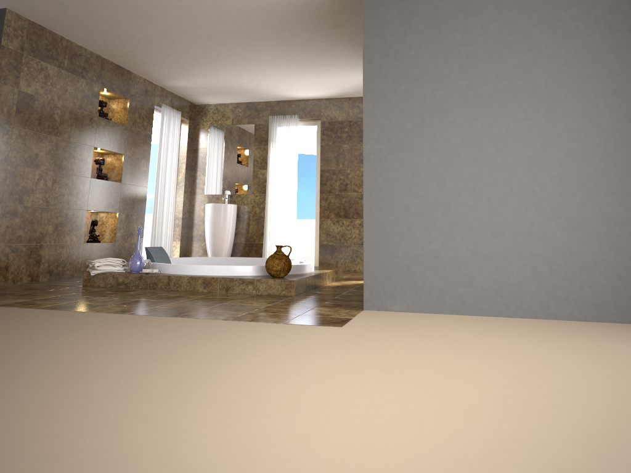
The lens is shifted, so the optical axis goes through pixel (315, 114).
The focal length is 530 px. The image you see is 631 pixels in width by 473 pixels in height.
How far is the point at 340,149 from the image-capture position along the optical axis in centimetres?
780

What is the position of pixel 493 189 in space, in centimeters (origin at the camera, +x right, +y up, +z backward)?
(118, -50, -354)

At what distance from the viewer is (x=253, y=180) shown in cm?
803

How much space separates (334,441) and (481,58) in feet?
9.66

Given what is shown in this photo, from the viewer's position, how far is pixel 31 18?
17.1ft

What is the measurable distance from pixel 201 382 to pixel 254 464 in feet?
2.24

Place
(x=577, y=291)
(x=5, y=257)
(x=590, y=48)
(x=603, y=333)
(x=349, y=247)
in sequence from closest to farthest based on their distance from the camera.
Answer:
(x=603, y=333)
(x=577, y=291)
(x=590, y=48)
(x=5, y=257)
(x=349, y=247)

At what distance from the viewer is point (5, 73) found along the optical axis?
490 cm

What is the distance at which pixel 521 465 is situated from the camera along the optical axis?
1.17m

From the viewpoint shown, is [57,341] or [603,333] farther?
[603,333]

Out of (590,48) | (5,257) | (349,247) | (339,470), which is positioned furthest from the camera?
(349,247)

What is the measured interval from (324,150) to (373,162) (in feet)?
13.4

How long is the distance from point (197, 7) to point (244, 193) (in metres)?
3.81

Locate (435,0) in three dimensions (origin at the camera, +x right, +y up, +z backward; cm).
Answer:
(88, 84, -392)

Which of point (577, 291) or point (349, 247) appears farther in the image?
point (349, 247)

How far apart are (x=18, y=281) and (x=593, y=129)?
5.02 m

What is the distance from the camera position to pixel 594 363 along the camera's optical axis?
2144 mm

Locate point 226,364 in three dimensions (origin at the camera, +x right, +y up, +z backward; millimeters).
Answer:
(-340, -956, -2034)

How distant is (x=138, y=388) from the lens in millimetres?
1695

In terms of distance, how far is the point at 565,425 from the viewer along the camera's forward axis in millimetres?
1424

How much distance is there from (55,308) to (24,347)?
4.12 ft

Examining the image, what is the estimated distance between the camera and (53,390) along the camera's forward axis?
5.45ft
